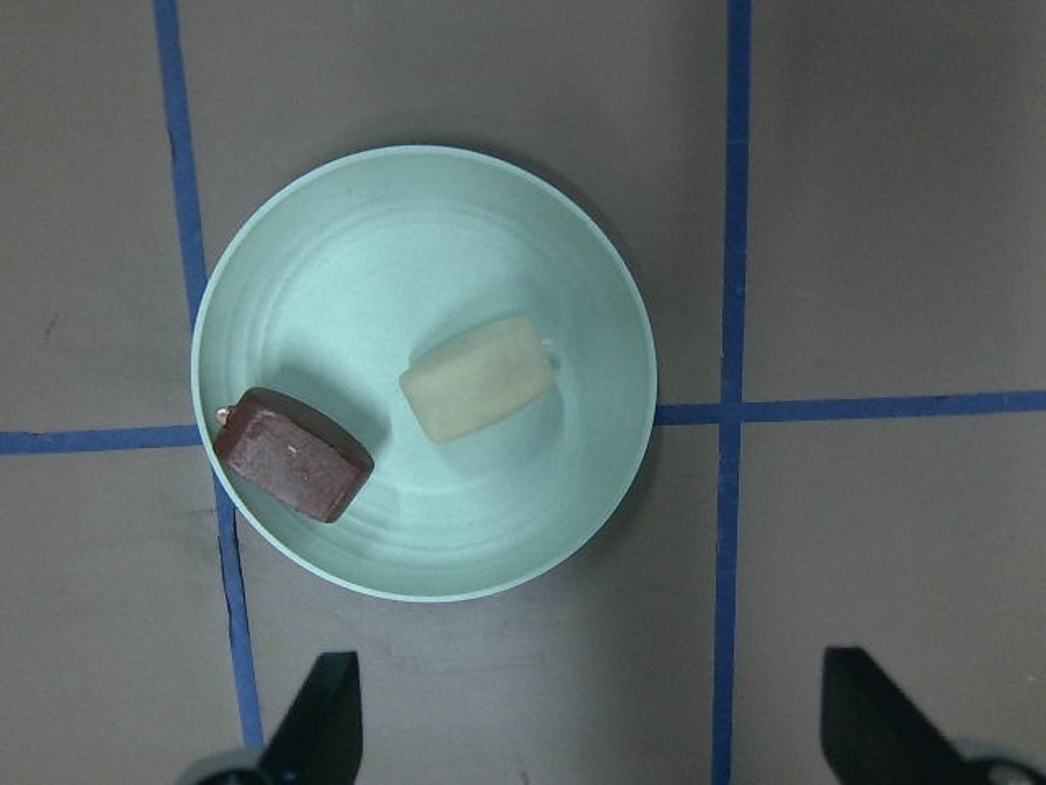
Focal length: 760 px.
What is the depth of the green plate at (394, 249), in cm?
32.6
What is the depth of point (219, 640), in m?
0.378
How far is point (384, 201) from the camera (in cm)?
32.8
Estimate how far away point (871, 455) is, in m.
0.361
